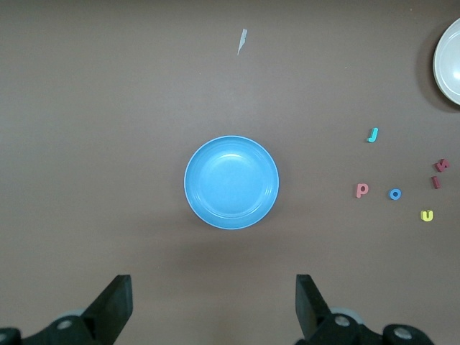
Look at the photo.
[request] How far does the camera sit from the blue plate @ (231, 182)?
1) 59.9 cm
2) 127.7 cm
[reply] 1
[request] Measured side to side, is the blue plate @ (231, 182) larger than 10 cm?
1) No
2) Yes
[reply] 2
